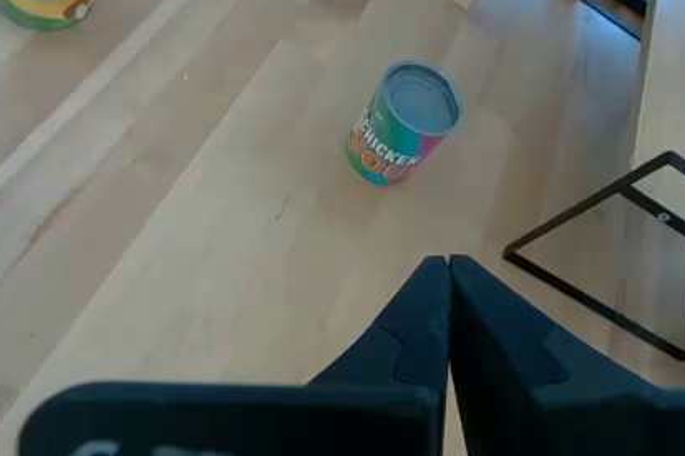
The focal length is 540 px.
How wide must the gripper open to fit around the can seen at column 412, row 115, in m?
0.057 metres
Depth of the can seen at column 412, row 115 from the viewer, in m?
0.389 metres
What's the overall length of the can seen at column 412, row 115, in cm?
9.9 centimetres
